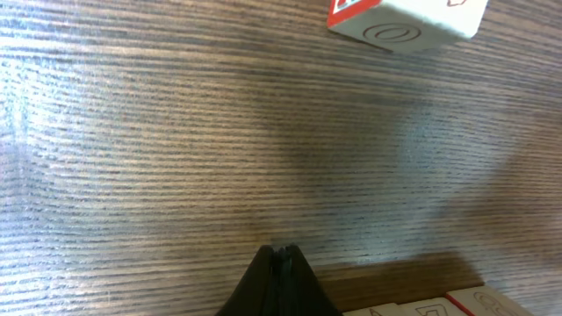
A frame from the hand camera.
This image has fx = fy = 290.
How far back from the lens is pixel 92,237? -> 8.6 centimetres
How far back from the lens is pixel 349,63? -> 9.9 centimetres
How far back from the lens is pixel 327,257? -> 11.5 centimetres
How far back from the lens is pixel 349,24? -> 8.4 centimetres
